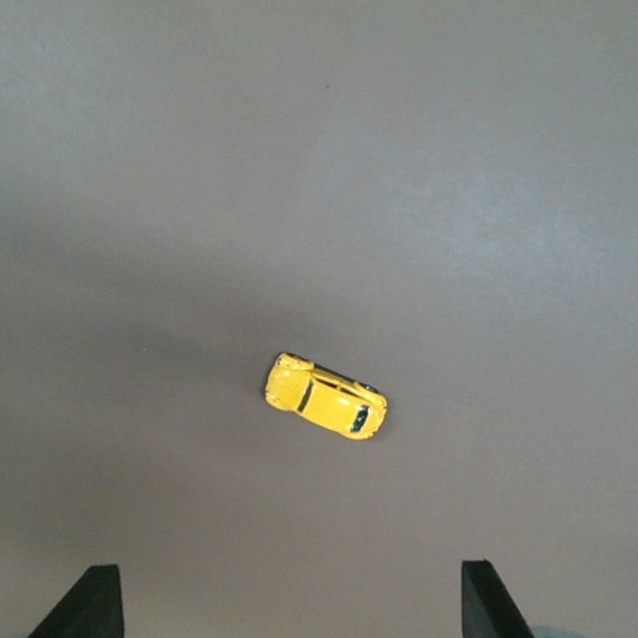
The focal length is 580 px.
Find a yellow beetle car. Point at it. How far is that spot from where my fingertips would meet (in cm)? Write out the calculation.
Where the fingertips would meet: at (293, 570), depth ~ 16.4 cm
Yellow beetle car: at (333, 401), depth ~ 47.5 cm
Forward = object depth - fingertip depth = 47.5 - 16.4 = 31.1 cm
Right of the fingertips ~ 1.2 cm
Down from the fingertips ~ -2.6 cm
Straight-line distance = sqrt(forward**2 + right**2 + down**2) = sqrt(31.1**2 + 1.2**2 + (-2.6)**2) = 31.2 cm
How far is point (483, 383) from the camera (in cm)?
50.3
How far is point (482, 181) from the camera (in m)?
0.469
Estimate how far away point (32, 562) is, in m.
0.576
